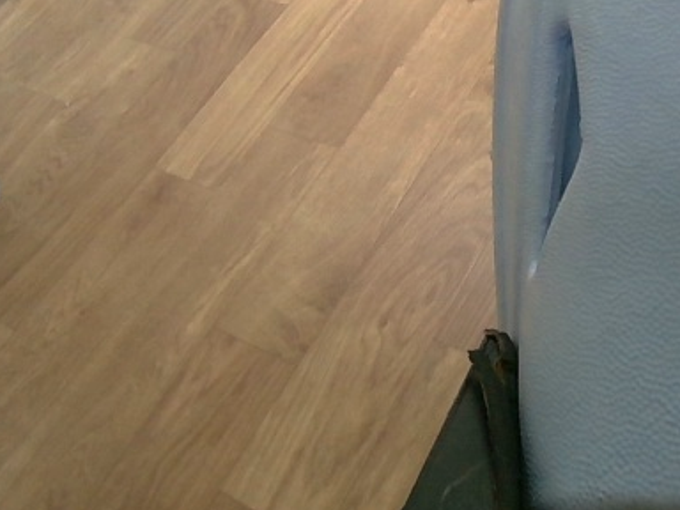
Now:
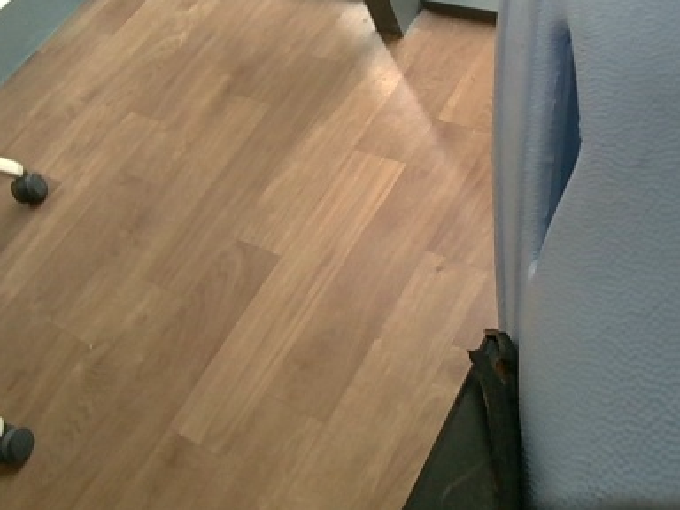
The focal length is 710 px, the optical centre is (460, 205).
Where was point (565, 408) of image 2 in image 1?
on the gripper
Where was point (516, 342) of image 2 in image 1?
on the gripper
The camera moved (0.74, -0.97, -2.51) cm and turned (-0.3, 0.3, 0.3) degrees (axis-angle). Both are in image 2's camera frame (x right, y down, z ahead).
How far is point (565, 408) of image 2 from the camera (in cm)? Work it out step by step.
In image 1: it moves with the camera, so can't triangulate
Depth by eye ~ 7.0 cm
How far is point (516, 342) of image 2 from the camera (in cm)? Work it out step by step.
In image 1: it moves with the camera, so can't triangulate
Depth by eye ~ 8.8 cm
